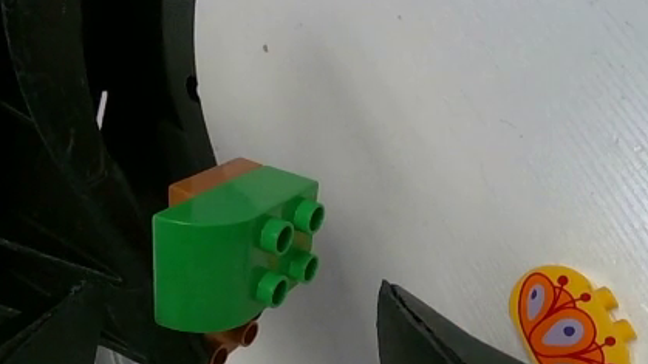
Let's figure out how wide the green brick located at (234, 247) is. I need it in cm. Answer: Probably around 3.4 cm.
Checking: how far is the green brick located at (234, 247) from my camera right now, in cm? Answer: 14.8 cm.
